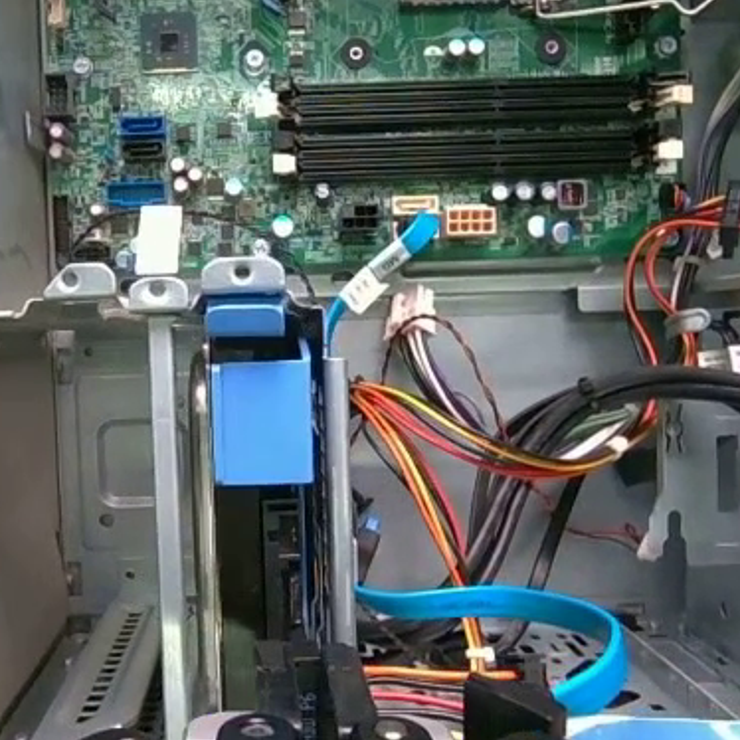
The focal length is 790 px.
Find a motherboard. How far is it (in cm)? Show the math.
Location: (315, 68)
Opposite edges: (46, 81), (675, 81)
Apparent span = 675 − 46 = 629 px
Real span ≈ 23.9 cm
Depth = focal length × real span ÷ apparent span = 790 × 23.9 ÷ 629 = 30.0 cm
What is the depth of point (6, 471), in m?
0.253
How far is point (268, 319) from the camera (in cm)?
16.2
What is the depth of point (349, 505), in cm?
18.3
